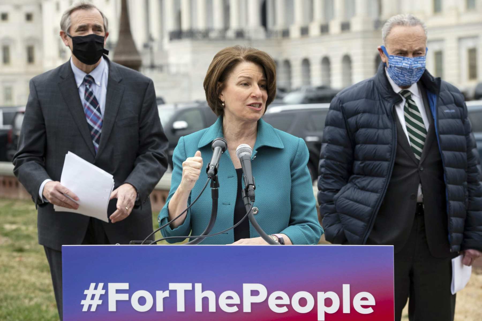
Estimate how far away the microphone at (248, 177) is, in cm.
624.6
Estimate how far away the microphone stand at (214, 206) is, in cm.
636.7
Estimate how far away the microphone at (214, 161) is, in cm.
619.5
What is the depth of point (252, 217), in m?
6.13
